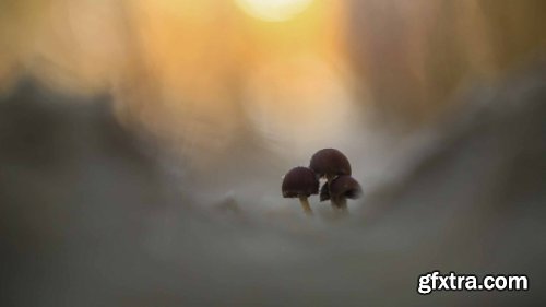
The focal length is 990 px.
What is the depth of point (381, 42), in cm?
40.6
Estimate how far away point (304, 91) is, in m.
0.409
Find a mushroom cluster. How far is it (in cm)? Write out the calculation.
Pixel: (319, 172)
Opposite edges: (282, 185), (356, 180)
Apparent span = sqrt((356 - 282)^2 + (185 - 180)^2) = 74 px
True span ≈ 3.0 cm
Depth = focal length * true span / apparent span = 990 * 3.0 / 74 = 40.1 cm
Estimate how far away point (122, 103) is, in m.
0.410
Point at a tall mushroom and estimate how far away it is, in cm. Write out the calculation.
Pixel: (329, 168)
Opposite edges: (323, 200), (332, 149)
Apparent span = sqrt((332 - 323)^2 + (200 - 149)^2) = 52 px
True span ≈ 2.1 cm
Depth = focal length * true span / apparent span = 990 * 2.1 / 52 = 40.0 cm
